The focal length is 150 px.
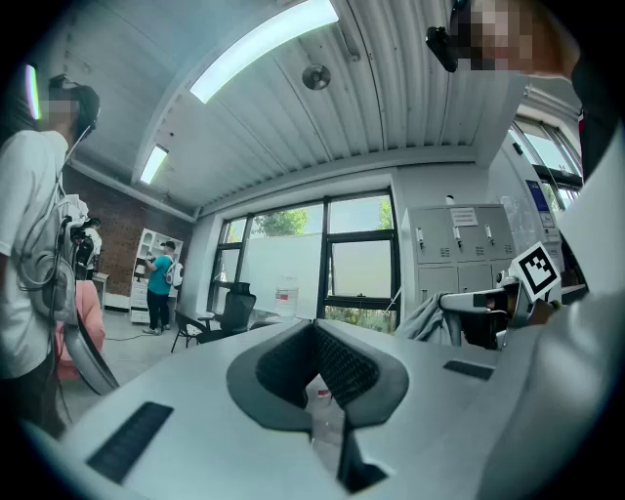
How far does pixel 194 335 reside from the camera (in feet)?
5.28

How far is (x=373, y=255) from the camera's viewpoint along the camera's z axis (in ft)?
6.56

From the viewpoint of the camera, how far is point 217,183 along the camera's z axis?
2.65 metres

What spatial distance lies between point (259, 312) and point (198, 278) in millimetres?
1921

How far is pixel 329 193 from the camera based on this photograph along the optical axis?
2.37m

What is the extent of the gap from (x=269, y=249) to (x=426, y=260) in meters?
2.48

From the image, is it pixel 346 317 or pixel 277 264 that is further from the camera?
pixel 277 264

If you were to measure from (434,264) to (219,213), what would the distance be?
13.834 feet

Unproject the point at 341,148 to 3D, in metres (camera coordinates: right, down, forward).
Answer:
(0.415, -1.415, 1.861)

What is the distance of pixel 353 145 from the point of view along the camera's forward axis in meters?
1.78

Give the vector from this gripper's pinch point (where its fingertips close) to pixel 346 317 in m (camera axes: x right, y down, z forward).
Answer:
(0.451, 0.897, 1.748)

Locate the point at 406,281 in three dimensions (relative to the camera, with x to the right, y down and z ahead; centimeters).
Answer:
(89.8, 32.5, 124.7)

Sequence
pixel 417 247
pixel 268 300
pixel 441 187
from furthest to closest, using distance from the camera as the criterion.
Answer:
pixel 268 300, pixel 441 187, pixel 417 247

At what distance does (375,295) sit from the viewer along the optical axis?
1879 millimetres

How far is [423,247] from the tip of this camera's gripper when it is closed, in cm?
122.4

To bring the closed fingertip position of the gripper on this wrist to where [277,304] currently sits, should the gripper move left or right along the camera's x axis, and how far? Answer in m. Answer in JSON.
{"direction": "left", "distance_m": 0.392}

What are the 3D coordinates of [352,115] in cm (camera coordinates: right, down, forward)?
(46.7, -155.3, 135.9)

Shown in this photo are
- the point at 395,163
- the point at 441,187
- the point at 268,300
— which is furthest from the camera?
the point at 268,300

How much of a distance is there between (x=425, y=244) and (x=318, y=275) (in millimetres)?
1521

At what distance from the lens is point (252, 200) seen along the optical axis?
9.279ft

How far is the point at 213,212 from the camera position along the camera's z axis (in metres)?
3.49

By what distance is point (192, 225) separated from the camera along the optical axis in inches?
149.98

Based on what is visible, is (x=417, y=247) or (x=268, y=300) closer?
(x=417, y=247)

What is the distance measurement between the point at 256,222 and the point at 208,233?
1.46 m

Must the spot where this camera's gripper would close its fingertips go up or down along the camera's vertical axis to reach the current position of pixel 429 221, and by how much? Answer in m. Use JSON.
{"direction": "up", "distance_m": 0.270}

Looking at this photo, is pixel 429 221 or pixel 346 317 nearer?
pixel 429 221

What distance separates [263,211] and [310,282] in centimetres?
189.5
